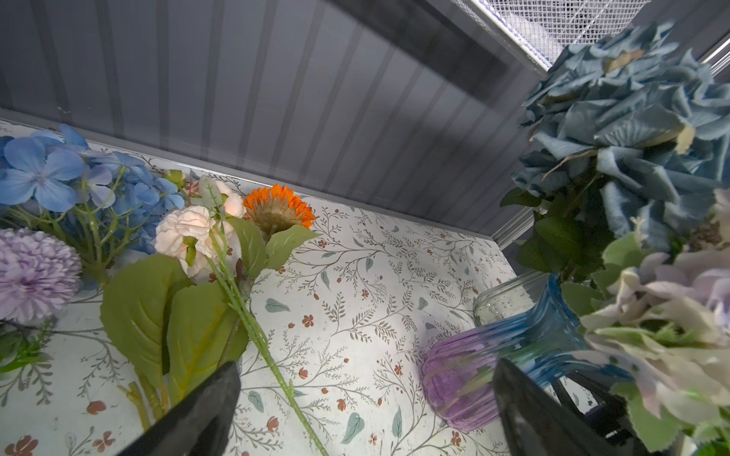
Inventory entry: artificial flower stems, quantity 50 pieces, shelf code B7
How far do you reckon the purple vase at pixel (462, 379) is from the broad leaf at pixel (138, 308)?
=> 341 mm.
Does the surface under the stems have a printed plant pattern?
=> Yes, it does.
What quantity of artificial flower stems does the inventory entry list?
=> The entry lists 50 pieces.
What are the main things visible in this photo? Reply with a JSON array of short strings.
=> ["blue flowers", "purple pompom-shaped flower", "pale peach flowers", "orange flower", "green leaves and stems", "purple and blue vase", "patterned white surface", "grey striped panel", "white mesh basket", "dark gripper fingers"]
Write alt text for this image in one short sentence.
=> Colourful flowers and a tinted vase lie on a white surface with a botanical print, in front of a grey panel.
